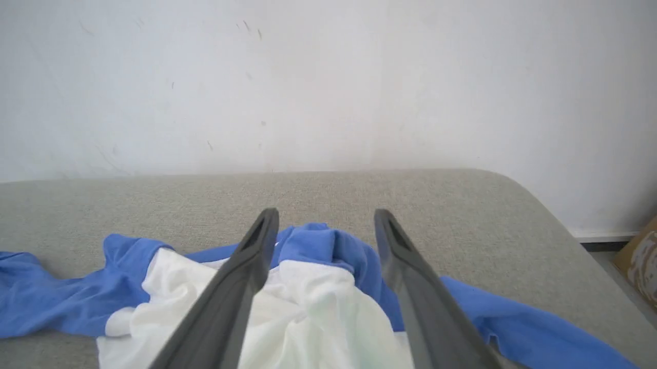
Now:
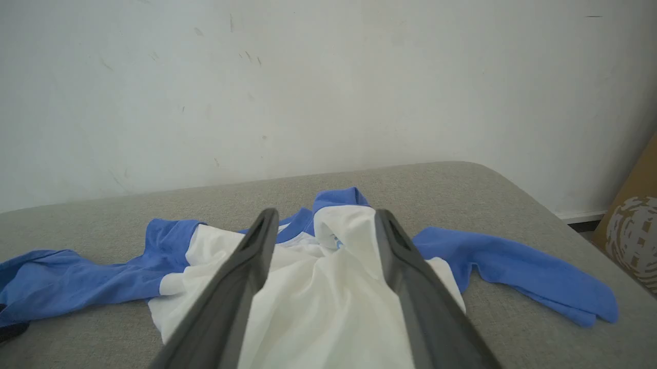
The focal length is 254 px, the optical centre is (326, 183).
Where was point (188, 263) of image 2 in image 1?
[147, 293]
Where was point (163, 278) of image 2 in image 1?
[111, 316]
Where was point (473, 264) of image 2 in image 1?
[492, 336]
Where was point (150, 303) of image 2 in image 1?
[98, 340]
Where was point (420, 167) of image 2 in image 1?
[437, 177]
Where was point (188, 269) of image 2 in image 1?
[140, 307]
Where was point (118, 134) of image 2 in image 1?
[102, 108]
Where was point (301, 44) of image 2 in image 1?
[308, 16]
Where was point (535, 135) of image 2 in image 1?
[574, 146]
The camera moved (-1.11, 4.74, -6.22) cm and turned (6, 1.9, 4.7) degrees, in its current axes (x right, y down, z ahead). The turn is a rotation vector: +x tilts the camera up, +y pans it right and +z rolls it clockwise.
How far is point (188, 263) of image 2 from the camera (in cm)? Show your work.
Match in image 1: (147, 293)
Lens distortion: small
Without the rotation = (147, 293) rotated by (-6, -1.9, -4.7) degrees = (135, 346)
Parallax in y = 346 − 263 = 83 px
Pixels from centre = 346 − 183 = 163 px
Depth = (focal length × move down − pixels from centre × move ahead) ÷ parallax = (254 × 4.74 − 163 × (-6.22)) ÷ 83 = (1203.96 − (-1013.86)) ÷ 83 = 2217.82 ÷ 83 = 26.7 cm
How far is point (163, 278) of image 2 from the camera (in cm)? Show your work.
Match in image 1: (111, 316)
Lens distortion: too large to triangulate
Estimated depth ≈ 23.5 cm
